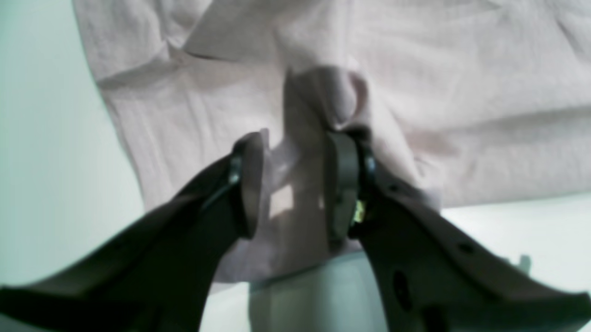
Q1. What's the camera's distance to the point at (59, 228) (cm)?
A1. The camera is 17.4 cm from the point at (59, 228).

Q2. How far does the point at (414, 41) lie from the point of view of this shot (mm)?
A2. Somewhere near 133 mm.

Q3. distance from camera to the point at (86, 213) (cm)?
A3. I'd estimate 16.6 cm.

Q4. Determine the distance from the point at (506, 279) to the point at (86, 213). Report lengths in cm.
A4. I'd say 21.8 cm.

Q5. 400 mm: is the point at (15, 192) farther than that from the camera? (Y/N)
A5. N.

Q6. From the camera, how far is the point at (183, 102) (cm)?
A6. I'd estimate 14.2 cm.

